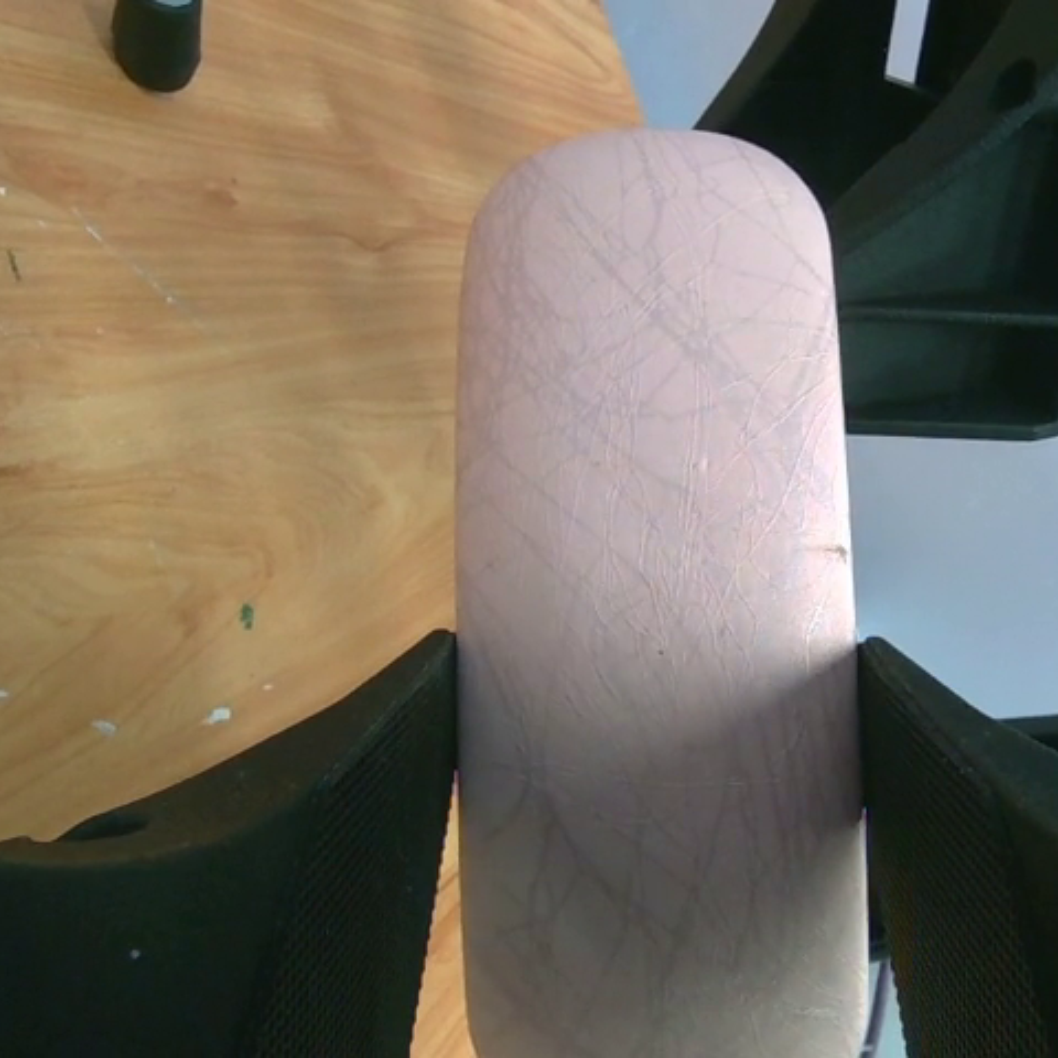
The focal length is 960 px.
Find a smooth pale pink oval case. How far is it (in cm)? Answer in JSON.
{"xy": [664, 904], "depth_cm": 12.4}
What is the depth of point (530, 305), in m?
0.132
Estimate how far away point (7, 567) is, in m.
0.177
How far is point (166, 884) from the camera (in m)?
0.061
